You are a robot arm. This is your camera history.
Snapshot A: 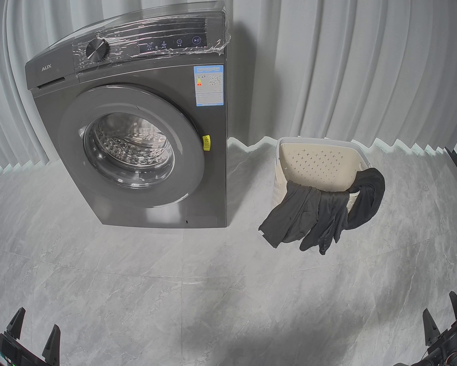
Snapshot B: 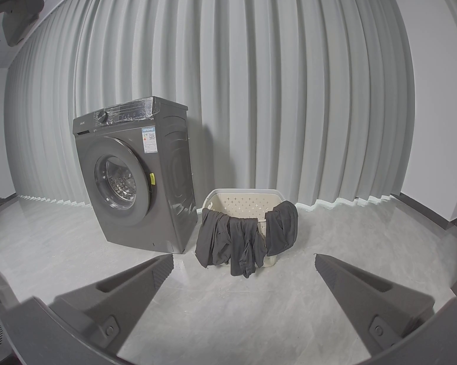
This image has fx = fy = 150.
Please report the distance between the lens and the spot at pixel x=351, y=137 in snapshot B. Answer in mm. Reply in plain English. It's about 1068 millimetres away.
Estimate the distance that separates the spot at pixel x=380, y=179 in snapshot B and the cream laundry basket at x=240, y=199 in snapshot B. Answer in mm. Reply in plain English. ~1514 millimetres
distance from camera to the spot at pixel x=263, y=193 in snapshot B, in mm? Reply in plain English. Close to 841 millimetres.
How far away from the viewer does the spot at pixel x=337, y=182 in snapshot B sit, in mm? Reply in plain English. I'd estimate 1166 millimetres.
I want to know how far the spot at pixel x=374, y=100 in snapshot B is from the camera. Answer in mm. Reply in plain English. The camera is 899 millimetres from the spot at pixel x=374, y=100 in snapshot B.
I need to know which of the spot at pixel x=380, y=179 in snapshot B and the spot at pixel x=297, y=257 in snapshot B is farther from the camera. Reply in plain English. It would be the spot at pixel x=380, y=179 in snapshot B.
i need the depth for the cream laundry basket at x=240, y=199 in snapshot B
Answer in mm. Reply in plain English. Its depth is about 871 millimetres.
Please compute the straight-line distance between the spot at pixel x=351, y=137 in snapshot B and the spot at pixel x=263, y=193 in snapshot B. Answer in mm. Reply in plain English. About 1019 millimetres apart.
